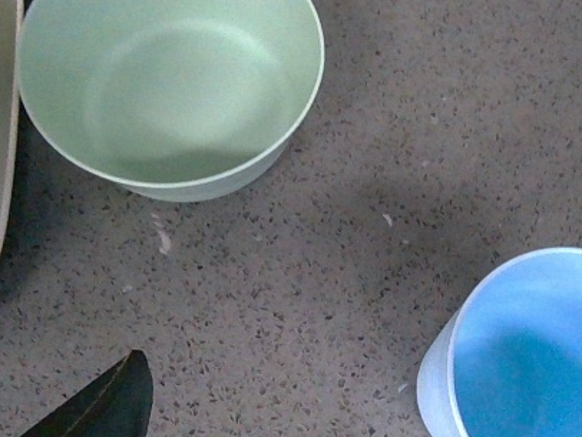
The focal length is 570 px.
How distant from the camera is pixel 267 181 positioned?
0.26 metres

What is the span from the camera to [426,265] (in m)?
0.25

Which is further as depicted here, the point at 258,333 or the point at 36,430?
the point at 258,333

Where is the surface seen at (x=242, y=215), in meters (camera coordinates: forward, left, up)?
(0.253, 0.021, 0.001)

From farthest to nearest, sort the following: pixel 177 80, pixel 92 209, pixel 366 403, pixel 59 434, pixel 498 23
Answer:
pixel 498 23 → pixel 177 80 → pixel 92 209 → pixel 366 403 → pixel 59 434

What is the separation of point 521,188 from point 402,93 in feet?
0.24

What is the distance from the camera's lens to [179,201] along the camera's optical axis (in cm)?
24.0

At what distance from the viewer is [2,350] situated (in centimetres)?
22.8

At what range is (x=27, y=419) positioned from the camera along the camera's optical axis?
0.718ft

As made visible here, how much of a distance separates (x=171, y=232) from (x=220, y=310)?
0.04 metres

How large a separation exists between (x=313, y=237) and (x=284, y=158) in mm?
40

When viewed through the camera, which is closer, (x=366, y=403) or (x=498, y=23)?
(x=366, y=403)

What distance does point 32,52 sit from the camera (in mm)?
226

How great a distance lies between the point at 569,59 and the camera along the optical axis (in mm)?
293

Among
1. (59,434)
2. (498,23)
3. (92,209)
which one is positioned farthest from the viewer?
(498,23)

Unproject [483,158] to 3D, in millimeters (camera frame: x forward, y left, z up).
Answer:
(269, -92, 28)

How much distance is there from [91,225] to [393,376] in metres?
0.14

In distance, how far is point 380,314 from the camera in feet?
0.78

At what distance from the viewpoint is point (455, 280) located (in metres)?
0.24

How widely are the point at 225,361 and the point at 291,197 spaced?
7.7 cm

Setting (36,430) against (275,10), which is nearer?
(36,430)

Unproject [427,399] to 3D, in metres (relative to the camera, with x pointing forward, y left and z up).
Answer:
(0.188, -0.046, -0.061)

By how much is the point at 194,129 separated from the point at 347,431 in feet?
0.48
